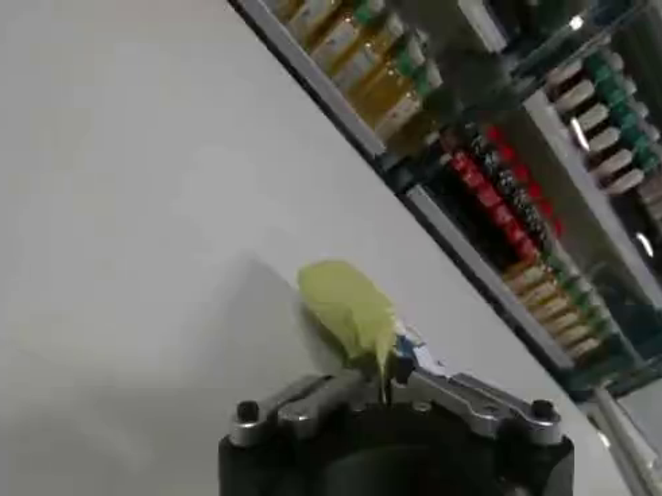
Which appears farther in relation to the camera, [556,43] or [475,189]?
[475,189]

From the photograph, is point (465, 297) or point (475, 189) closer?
point (465, 297)

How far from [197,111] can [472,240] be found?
1.034 m

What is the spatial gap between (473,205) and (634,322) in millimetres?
727

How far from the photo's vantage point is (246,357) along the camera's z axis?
21.3 centimetres

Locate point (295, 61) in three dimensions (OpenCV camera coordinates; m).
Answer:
(-0.075, -0.410, 0.986)

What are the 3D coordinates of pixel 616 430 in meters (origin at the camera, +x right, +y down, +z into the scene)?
(0.786, 0.502, 1.166)

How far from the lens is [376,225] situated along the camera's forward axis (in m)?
0.481

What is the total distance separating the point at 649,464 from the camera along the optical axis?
113.1cm

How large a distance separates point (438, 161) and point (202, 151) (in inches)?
31.31

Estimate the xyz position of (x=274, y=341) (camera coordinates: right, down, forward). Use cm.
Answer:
(-3.0, 5.0, 23.6)

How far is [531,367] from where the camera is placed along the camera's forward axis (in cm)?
68.4

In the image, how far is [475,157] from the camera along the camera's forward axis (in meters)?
1.108

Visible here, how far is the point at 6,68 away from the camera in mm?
202

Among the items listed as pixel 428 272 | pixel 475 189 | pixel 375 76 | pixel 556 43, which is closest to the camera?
pixel 428 272

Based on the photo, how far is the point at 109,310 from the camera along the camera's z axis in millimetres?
172

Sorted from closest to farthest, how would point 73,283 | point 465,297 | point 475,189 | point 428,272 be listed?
point 73,283 < point 428,272 < point 465,297 < point 475,189

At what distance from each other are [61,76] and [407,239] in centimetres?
40.0

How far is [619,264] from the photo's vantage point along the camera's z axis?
5.123 feet

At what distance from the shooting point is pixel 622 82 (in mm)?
1040

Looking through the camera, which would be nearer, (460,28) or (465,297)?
(465,297)

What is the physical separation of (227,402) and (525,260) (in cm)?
122.3

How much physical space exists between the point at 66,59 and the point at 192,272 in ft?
0.430
